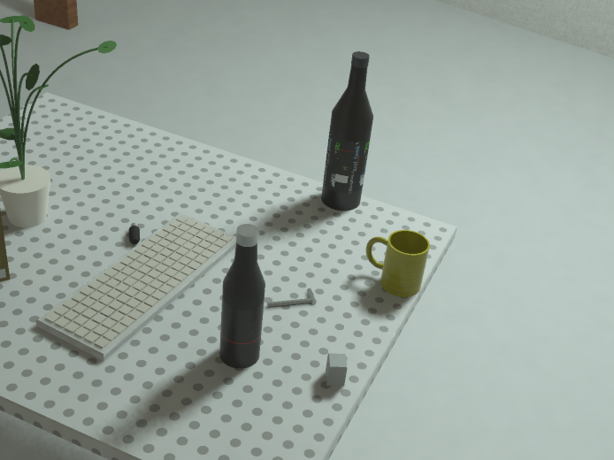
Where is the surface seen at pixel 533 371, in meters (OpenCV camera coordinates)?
(0.590, 0.367, 2.237)

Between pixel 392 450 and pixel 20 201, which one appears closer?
pixel 20 201

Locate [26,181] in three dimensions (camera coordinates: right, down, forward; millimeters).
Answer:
(-475, -82, 1479)

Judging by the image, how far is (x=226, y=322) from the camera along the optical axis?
1238 millimetres

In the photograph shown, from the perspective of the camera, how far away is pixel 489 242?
8.820ft

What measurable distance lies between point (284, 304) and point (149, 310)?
21.4 centimetres

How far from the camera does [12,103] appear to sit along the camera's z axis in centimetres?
139.6

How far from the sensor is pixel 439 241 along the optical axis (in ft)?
5.21

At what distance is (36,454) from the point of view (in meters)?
1.88

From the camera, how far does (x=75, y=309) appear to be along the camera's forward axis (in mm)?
1326

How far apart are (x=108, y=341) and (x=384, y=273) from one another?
0.47 meters

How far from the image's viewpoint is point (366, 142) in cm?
157.1

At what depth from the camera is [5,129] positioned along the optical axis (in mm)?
1450

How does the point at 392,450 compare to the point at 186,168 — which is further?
the point at 392,450

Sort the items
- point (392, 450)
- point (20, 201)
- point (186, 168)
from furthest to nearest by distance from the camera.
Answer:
point (392, 450) → point (186, 168) → point (20, 201)

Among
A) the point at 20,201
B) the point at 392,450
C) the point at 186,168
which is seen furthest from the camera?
the point at 392,450

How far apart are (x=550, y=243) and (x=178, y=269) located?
5.312 ft

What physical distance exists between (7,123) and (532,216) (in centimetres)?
172.0

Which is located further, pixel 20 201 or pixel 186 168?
pixel 186 168

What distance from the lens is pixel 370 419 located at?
2.05 m

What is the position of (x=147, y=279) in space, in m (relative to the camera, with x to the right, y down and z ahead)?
(-0.257, 0.079, 1.399)

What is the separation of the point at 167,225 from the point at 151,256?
92 mm

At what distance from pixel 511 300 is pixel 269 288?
1223mm
